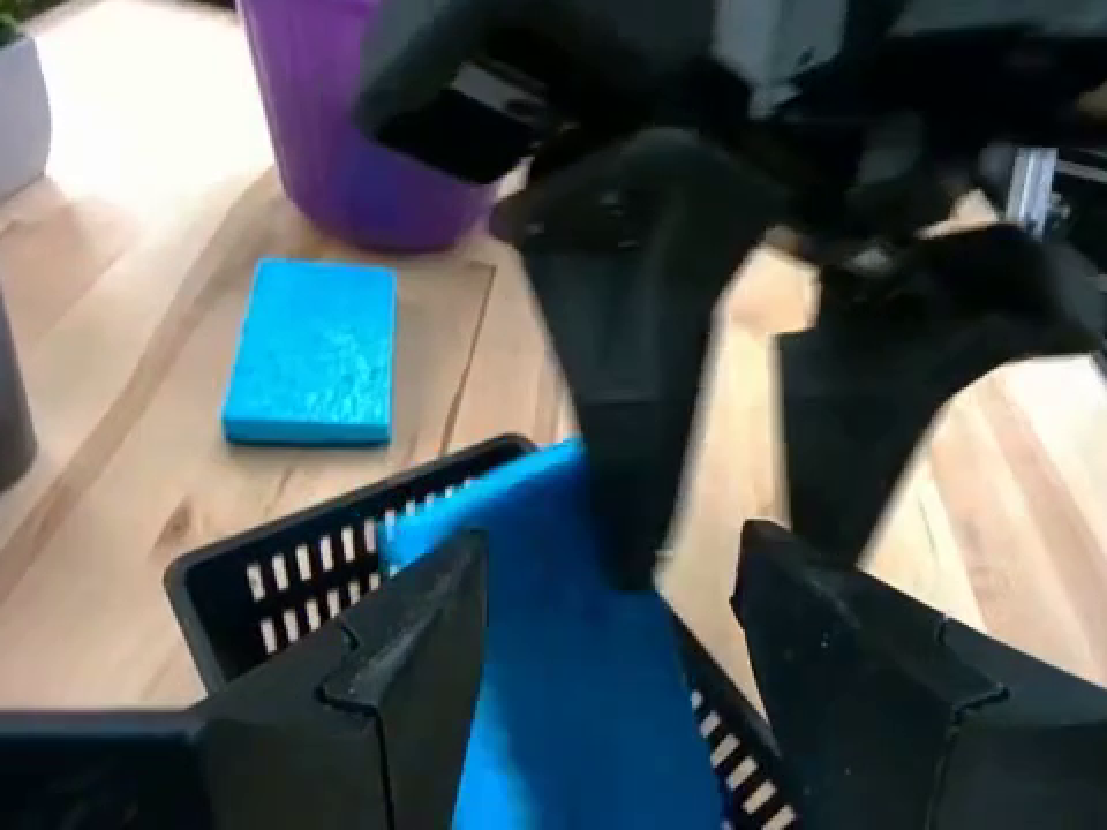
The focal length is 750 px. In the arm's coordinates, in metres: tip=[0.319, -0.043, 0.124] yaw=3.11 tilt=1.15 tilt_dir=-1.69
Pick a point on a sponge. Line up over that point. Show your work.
Sponge: pixel (568, 646)
Where the gripper would land: (567, 678)
Error right in the image ~ 0.000 m
Error up in the image ~ 0.005 m
Image right, in the arm's axes = (cos(yaw), sin(yaw)) = (cos(3.11), sin(3.11)) = (-1.000, 0.032)
Image up, in the arm's axes = (-sin(yaw), cos(yaw)) = (-0.032, -1.000)
Move = error right * image right + error up * image up = 0.000 * (-1.000, 0.032) + 0.005 * (-0.032, -1.000) = (0.000, -0.005) m
New position = tip + move = (0.319, -0.043) + (0.000, -0.005) = (0.319, -0.048) m
Distance to move = sqrt(0.000**2 + (-0.005)**2) = 0.005 m
Already lined up (within 0.02 m)? 0.005 < 0.02, so yes
